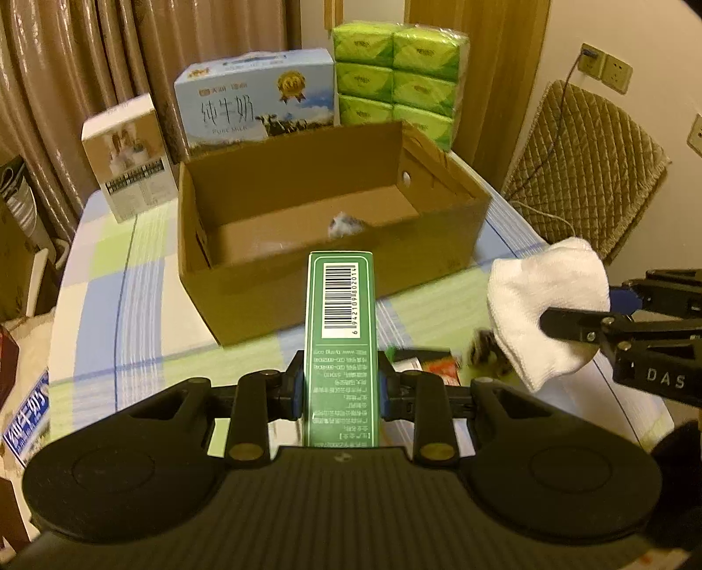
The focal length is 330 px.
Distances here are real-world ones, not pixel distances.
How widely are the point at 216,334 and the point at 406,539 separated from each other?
327 millimetres

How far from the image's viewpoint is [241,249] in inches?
17.74

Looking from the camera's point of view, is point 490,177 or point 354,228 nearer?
point 354,228

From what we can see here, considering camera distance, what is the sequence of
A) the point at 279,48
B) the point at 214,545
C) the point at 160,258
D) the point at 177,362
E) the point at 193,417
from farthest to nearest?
the point at 279,48 > the point at 160,258 > the point at 177,362 > the point at 193,417 > the point at 214,545

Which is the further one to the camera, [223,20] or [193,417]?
[223,20]

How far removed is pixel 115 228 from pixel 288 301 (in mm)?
401

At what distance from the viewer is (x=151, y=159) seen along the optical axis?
451 mm

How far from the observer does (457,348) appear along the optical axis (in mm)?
359

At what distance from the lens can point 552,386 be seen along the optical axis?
1.049 feet

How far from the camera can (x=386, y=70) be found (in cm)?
54.9

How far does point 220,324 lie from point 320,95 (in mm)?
407

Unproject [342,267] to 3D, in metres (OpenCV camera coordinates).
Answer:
(0.000, -0.005, 0.135)

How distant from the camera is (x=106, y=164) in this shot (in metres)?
0.403

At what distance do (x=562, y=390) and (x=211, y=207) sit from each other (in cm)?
53.0

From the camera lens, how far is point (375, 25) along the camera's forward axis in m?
0.502

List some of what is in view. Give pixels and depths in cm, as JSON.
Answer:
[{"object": "open cardboard box", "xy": [442, 259], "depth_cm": 38.3}, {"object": "barcode", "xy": [341, 325], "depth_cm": 12.3}, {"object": "blue milk carton", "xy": [259, 105], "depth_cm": 48.7}, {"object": "white product box", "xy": [127, 158], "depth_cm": 42.1}, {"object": "quilted chair", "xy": [583, 171], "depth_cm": 67.4}]

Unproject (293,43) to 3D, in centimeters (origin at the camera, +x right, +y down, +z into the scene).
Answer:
(-21.7, -103.1, 115.0)

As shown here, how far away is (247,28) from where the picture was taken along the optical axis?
1024 mm
